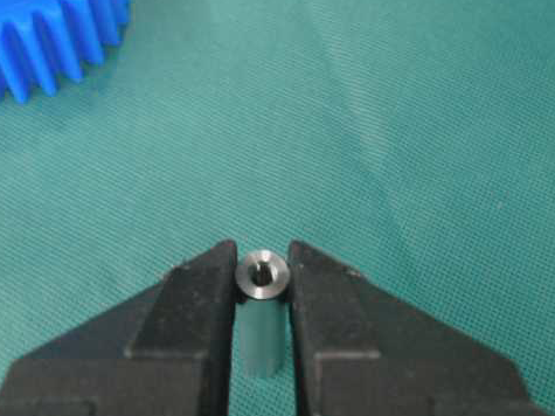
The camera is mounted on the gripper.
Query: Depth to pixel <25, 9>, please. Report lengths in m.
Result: 0.222 meters.
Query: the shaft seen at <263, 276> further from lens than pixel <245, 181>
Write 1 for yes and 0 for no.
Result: 0
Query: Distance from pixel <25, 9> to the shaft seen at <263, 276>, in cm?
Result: 11.7 centimeters.
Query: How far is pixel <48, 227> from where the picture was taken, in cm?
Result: 21.9 centimeters.
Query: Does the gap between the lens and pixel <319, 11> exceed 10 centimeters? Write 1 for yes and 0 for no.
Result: 1
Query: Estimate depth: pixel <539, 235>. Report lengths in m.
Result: 0.219 meters.
